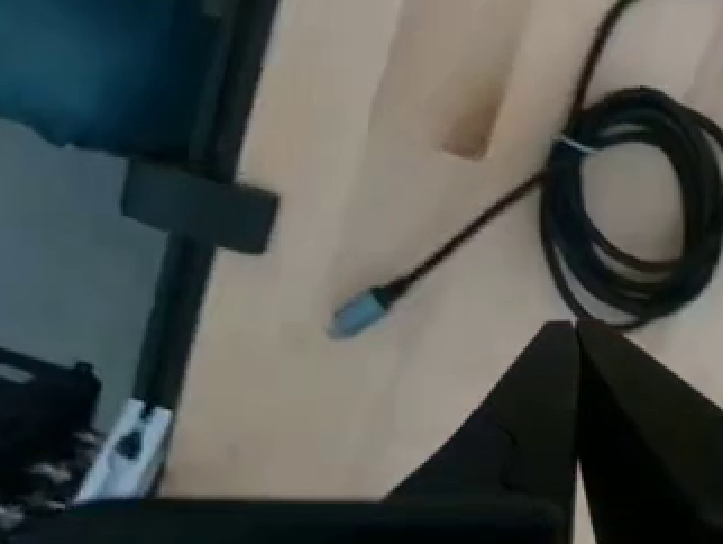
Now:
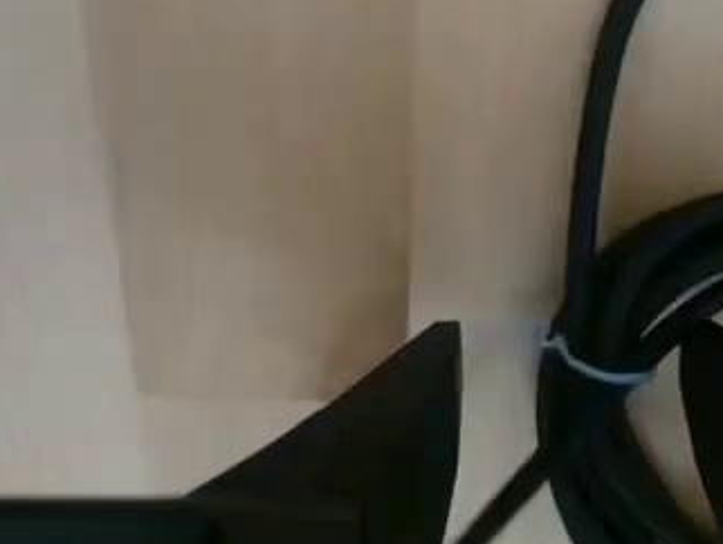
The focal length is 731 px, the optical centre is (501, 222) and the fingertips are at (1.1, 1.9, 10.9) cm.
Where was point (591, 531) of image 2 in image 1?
[550, 218]
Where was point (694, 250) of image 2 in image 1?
[621, 109]
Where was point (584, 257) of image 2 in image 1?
[578, 105]
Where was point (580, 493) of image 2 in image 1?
[553, 195]
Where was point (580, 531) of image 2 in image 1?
[546, 216]
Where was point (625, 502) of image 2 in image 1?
[572, 210]
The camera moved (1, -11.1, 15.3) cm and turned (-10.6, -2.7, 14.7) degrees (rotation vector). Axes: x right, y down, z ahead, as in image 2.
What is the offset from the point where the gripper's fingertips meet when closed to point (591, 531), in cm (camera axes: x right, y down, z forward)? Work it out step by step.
In image 1: (550, 218)
Lens distortion: small
Corrected for the turn = (550, 218) rotated by (10.6, 2.7, -14.7) degrees = (566, 65)
Disparity in y = 65 - 531 = -466 px
Pixels from centre = 65 - 222 = -157 px
Depth = (focal length * move down - pixels from centre * move ahead) / disparity = (731 * (-11.1) - (-157) * 15.3) / (-466) = (-8114.1 - (-2402.1)) / (-466) = -5712 / (-466) = 12.3 cm
Right of the camera = (x - centre x) * depth / focal length = (591 - 501) * 12.3 / 731 = 1.5 cm
Down from the camera = (y - centre y) * depth / focal length = (531 - 222) * 12.3 / 731 = 5.2 cm
Offset = (right, down, depth) - fingertips = (1.5, 5.2, 12.3) - (1.1, 1.9, 10.9) = (0.4, 3.3, 1.4) cm
Would closing now pinch that exact spot? no
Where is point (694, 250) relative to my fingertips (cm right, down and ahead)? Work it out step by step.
In image 1: (621, 109)
Lens distortion: small
Corrected for the turn = (621, 109) rotated by (10.6, 2.7, -14.7) degrees = (611, -69)
Disparity in y = -69 - 250 = -319 px
Pixels from centre = -69 - 222 = -291 px
Depth = (focal length * move down - pixels from centre * move ahead) / disparity = (731 * (-11.1) - (-291) * 15.3) / (-319) = (-8114.1 - (-4452.3)) / (-319) = -3661.8 / (-319) = 11.5 cm
Right of the camera = (x - centre x) * depth / focal length = (694 - 501) * 11.5 / 731 = 3.0 cm
Down from the camera = (y - centre y) * depth / focal length = (250 - 222) * 11.5 / 731 = 0.4 cm
Offset = (right, down, depth) - fingertips = (3.0, 0.4, 11.5) - (1.1, 1.9, 10.9) = (1.9, -1.5, 0.6) cm
Would closing now pinch that exact spot? maybe
